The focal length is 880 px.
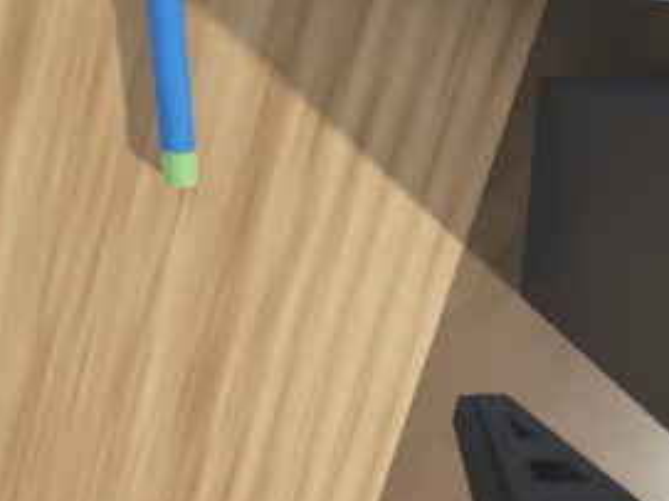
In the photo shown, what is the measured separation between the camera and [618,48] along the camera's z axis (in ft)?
0.798

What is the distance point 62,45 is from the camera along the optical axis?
0.209 m

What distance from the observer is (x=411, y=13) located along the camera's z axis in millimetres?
227

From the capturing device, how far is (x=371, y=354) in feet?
0.846

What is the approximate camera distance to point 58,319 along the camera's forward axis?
233 mm

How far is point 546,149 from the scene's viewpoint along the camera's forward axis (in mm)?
239

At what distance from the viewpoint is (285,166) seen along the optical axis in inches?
9.18
